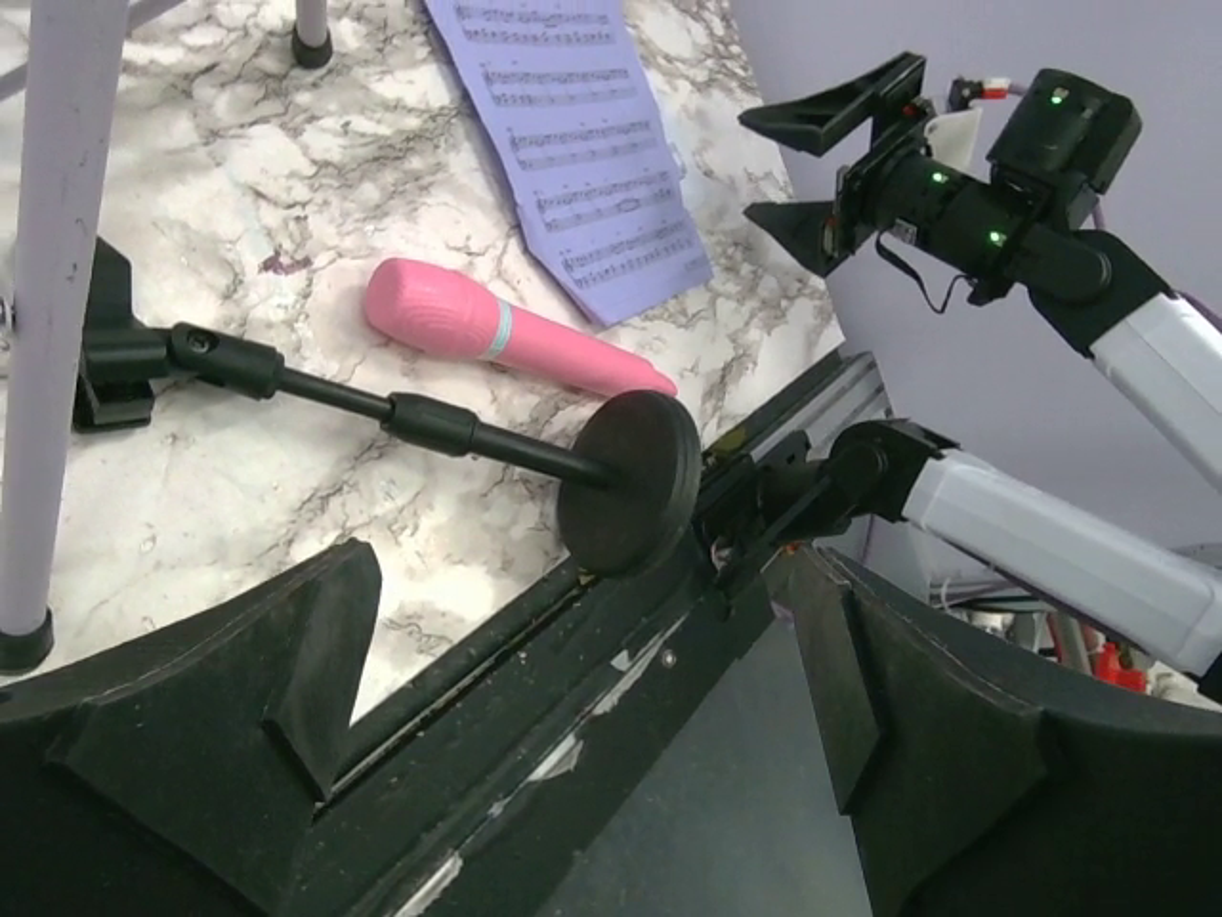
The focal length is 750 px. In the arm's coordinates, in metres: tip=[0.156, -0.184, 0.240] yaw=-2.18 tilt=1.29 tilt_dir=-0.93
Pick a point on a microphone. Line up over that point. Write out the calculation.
Microphone: at (434, 310)
Spot straight below the gripper: (185, 619)
Offset right in the image ~ 0.078 m
Offset up in the image ~ 0.152 m
Image right, in the arm's axes = (cos(yaw), sin(yaw)) = (cos(-2.18), sin(-2.18)) = (-0.572, -0.820)
Image up, in the arm's axes = (-sin(yaw), cos(yaw)) = (0.820, -0.572)
Move = offset right * image right + offset up * image up = 0.078 * (-0.572, -0.820) + 0.152 * (0.820, -0.572) = (0.080, -0.151) m
New position = tip + move = (0.156, -0.184) + (0.080, -0.151) = (0.236, -0.335) m
Distance to move = sqrt(0.080**2 + (-0.151)**2) = 0.171 m
Lined up already (within 0.02 m)? 0.171 >= 0.02, so no
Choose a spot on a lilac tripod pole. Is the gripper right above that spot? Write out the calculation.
Lilac tripod pole: at (73, 37)
Spot straight below the gripper: (185, 619)
Offset right in the image ~ -0.093 m
Offset up in the image ~ 0.080 m
Image right, in the arm's axes = (cos(yaw), sin(yaw)) = (cos(-2.18), sin(-2.18)) = (-0.572, -0.820)
Image up, in the arm's axes = (-sin(yaw), cos(yaw)) = (0.820, -0.572)
Move = offset right * image right + offset up * image up = -0.093 * (-0.572, -0.820) + 0.080 * (0.820, -0.572) = (0.119, 0.030) m
New position = tip + move = (0.156, -0.184) + (0.119, 0.030) = (0.275, -0.154) m
Distance to move = sqrt(0.119**2 + 0.030**2) = 0.123 m
Lined up (within 0.02 m)? 0.123 >= 0.02, so no
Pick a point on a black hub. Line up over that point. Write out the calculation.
Black hub: at (625, 526)
Spot straight below the gripper: (185, 619)
Offset right in the image ~ 0.187 m
Offset up in the image ~ 0.056 m
Image right, in the arm's axes = (cos(yaw), sin(yaw)) = (cos(-2.18), sin(-2.18)) = (-0.572, -0.820)
Image up, in the arm's axes = (-sin(yaw), cos(yaw)) = (0.820, -0.572)
Move = offset right * image right + offset up * image up = 0.187 * (-0.572, -0.820) + 0.056 * (0.820, -0.572) = (-0.061, -0.185) m
New position = tip + move = (0.156, -0.184) + (-0.061, -0.185) = (0.095, -0.369) m
Distance to move = sqrt((-0.061)**2 + (-0.185)**2) = 0.195 m
Lined up already (within 0.02 m)? 0.195 >= 0.02, so no
